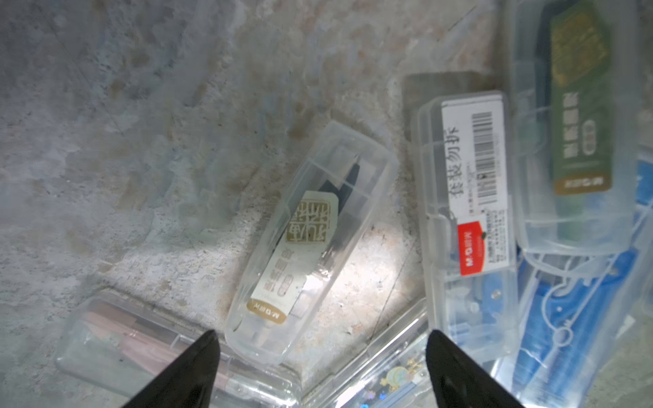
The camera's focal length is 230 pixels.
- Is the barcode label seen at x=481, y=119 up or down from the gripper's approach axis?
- Up
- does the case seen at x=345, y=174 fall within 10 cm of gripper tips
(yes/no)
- Yes
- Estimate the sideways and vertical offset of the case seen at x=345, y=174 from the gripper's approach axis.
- 1.3 cm right, 4.6 cm up
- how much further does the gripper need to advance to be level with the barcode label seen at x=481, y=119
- 4.8 cm
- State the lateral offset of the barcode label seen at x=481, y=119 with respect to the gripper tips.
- 7.3 cm right
